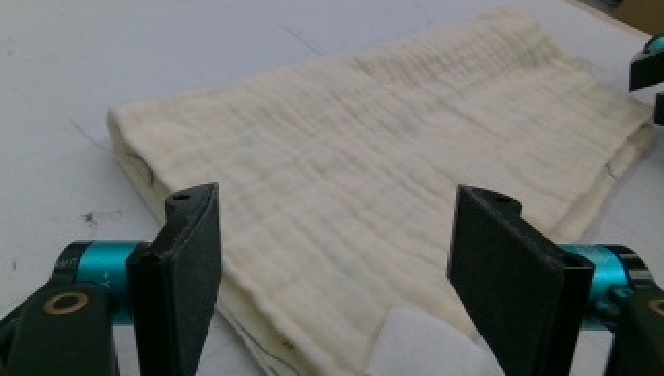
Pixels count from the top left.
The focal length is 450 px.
pixel (471, 298) vs pixel (128, 71) closest ... pixel (471, 298)
pixel (194, 19) vs the folded cream cloth at (392, 184) closest ... the folded cream cloth at (392, 184)
pixel (446, 296) vs pixel (489, 71) closest ... pixel (446, 296)
pixel (56, 162) vs pixel (545, 124) closest ... pixel (56, 162)
the folded cream cloth at (392, 184) to pixel (446, 296) straight line ... 56 mm
Euclidean distance pixel (194, 19) to pixel (56, 162) ... 137 mm
